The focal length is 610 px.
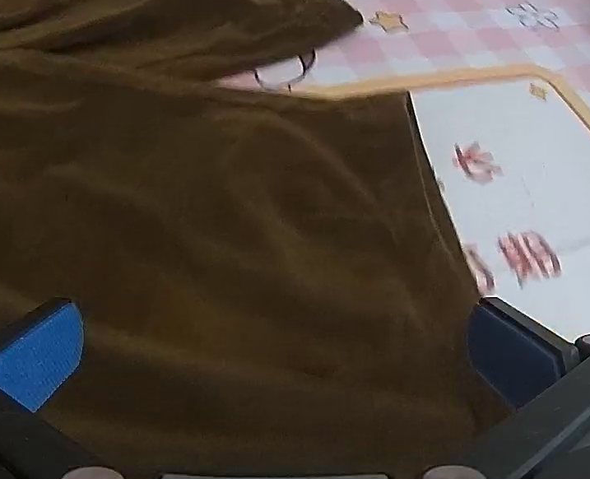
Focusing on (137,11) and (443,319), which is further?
(137,11)

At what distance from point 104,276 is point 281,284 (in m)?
0.070

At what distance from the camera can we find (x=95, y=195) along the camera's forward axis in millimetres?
259

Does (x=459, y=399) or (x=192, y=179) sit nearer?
(x=459, y=399)

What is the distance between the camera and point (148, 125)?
291 millimetres

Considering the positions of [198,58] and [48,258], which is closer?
[48,258]

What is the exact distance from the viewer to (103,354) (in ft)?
0.675

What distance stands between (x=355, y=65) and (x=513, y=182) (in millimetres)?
121

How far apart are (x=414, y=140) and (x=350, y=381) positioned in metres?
0.133

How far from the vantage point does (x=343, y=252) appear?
25.8cm

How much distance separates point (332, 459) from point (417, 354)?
0.053m

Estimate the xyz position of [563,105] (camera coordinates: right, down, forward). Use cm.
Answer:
(16.9, -7.9, 35.2)

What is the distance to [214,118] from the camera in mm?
297

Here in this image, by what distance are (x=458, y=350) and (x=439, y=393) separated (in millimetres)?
20

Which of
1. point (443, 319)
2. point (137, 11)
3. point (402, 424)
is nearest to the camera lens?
point (402, 424)

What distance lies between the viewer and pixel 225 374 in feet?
0.684

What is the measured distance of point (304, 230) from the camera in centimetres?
26.2

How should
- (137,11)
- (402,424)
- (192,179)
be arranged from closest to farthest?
1. (402,424)
2. (192,179)
3. (137,11)

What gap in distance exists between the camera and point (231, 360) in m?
0.223

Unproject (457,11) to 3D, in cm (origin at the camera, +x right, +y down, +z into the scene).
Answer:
(12.0, -16.2, 41.4)

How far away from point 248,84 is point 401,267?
0.145m

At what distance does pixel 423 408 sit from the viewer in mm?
213

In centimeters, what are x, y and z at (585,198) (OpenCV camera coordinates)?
(15.5, -1.8, 30.1)
